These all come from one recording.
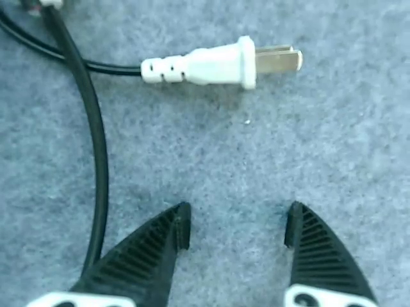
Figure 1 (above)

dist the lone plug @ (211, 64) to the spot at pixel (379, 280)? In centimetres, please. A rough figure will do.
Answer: 13 centimeters
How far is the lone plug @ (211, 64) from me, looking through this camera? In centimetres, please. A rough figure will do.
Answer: 11 centimeters
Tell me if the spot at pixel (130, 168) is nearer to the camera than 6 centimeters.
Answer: nope
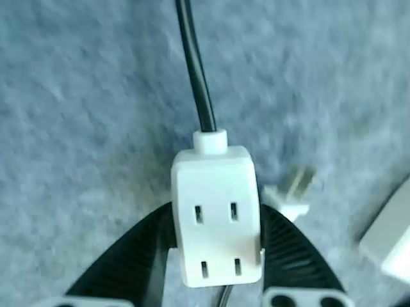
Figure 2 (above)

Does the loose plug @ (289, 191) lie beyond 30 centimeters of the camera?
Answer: nope
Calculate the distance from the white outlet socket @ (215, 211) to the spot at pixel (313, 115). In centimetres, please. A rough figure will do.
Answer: 7 centimeters
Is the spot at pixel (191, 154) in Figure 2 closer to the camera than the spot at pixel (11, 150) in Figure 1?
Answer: yep
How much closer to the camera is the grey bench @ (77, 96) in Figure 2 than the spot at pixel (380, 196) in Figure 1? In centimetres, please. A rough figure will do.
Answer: 2 centimeters
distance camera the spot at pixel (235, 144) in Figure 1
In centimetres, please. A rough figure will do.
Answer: 13 centimeters
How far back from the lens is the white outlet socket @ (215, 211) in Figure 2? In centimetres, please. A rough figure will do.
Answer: 10 centimeters
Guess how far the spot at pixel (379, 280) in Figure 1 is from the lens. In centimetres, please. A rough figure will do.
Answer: 14 centimeters
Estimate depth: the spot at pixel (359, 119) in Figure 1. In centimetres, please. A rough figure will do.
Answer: 13 centimeters
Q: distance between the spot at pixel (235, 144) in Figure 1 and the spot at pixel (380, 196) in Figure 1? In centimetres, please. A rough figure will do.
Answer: 7 centimeters
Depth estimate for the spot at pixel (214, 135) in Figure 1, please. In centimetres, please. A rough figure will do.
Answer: 13 centimeters
